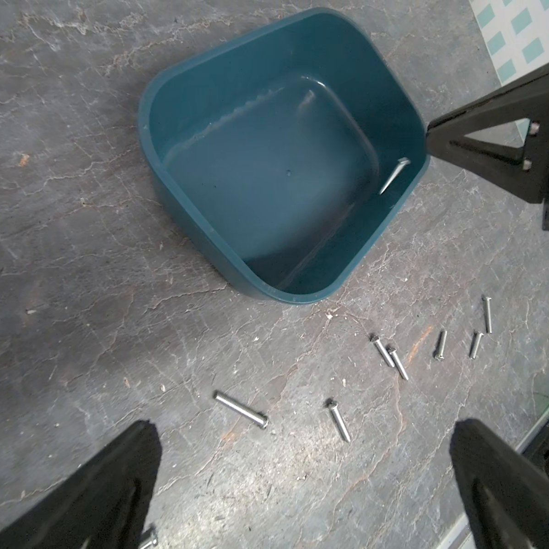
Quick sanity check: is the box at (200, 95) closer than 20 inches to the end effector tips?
Yes
